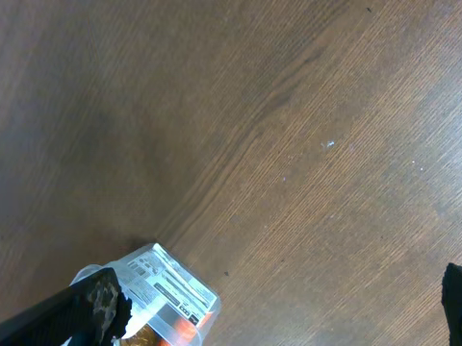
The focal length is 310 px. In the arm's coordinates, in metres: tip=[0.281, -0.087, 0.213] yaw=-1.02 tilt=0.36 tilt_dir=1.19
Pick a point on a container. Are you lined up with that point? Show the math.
Container: at (177, 303)
Going straight down, the gripper lands at: (319, 175)
Error right in the image: about -0.127 m
Error up in the image: about -0.118 m
Image right, in the arm's axes = (cos(yaw), sin(yaw)) = (cos(-1.02), sin(-1.02)) = (0.523, -0.852)
Image up, in the arm's axes = (-sin(yaw), cos(yaw)) = (0.852, 0.523)
Move = error right * image right + error up * image up = -0.127 * (0.523, -0.852) + (-0.118) * (0.852, 0.523) = (-0.167, 0.046) m
Goal = tip + move = (0.281, -0.087) + (-0.167, 0.046) = (0.114, -0.041) m
Distance to move = sqrt((-0.167)^2 + 0.046^2) = 0.173 m
Lined up (within 0.02 m)? 0.173 >= 0.02, so no
